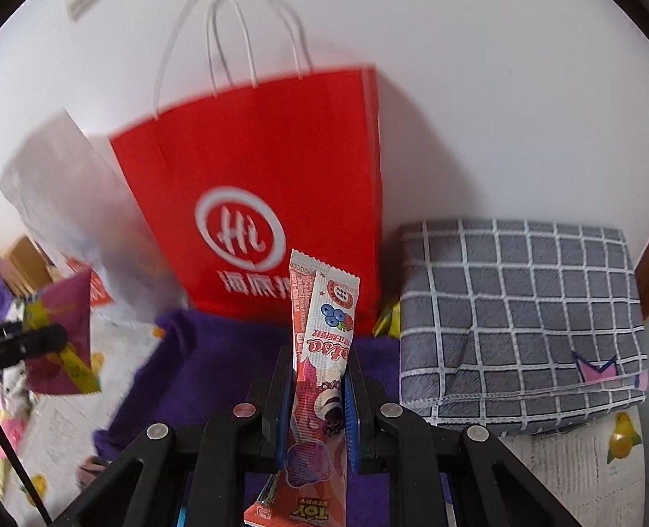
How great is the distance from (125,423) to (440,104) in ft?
1.524

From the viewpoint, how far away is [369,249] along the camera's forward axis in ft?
0.731

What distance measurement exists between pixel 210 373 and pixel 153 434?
0.258 metres

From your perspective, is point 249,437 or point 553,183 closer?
point 249,437

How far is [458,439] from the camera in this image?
6.6cm

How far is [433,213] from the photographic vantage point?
1.018 feet

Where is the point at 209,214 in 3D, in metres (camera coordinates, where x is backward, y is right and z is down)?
(-0.225, -0.097, -0.042)

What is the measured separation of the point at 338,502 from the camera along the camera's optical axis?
7.5cm

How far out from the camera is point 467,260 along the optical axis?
0.280 m

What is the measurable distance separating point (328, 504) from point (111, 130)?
471mm

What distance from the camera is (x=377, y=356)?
263 millimetres

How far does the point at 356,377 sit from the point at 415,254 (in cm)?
22.5

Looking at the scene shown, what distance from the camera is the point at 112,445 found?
0.619ft

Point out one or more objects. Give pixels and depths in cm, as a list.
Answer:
- red paper bag [266,190]: 20.1 cm
- slim red-and-white snack stick packet [321,384]: 9.7 cm
- folded grey checked cloth [519,319]: 23.3 cm

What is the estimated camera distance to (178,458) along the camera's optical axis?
0.059 m

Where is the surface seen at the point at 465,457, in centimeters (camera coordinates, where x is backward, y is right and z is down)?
(-5.6, 3.9, 5.1)

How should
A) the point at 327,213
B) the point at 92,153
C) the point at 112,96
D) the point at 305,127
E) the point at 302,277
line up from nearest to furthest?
the point at 302,277 < the point at 305,127 < the point at 327,213 < the point at 92,153 < the point at 112,96

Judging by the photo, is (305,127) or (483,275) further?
(483,275)
